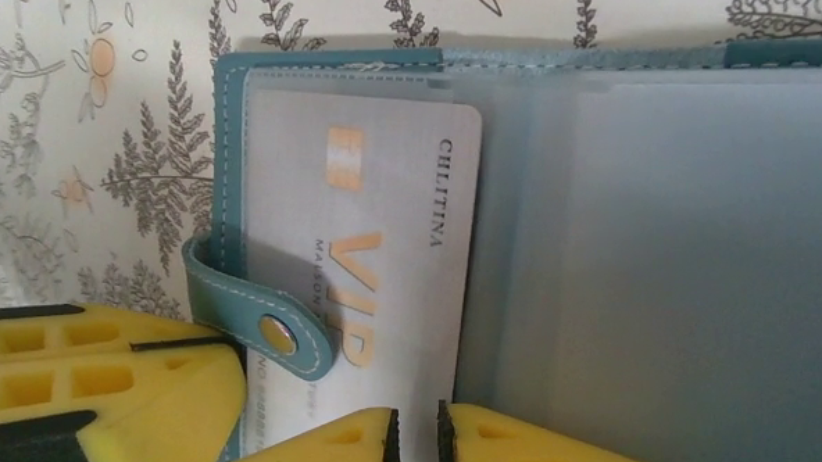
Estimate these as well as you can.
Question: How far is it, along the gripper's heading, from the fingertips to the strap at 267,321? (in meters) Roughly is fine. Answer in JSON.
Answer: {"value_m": 0.02}

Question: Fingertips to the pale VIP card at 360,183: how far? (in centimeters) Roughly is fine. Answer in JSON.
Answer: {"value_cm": 4}

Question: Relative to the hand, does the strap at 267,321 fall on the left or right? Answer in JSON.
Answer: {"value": "left"}

